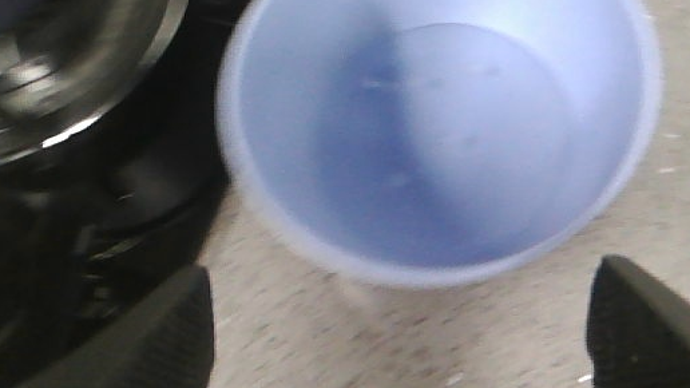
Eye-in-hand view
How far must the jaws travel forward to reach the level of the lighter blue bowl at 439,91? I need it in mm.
183 millimeters.
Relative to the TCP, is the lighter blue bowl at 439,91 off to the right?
Yes.
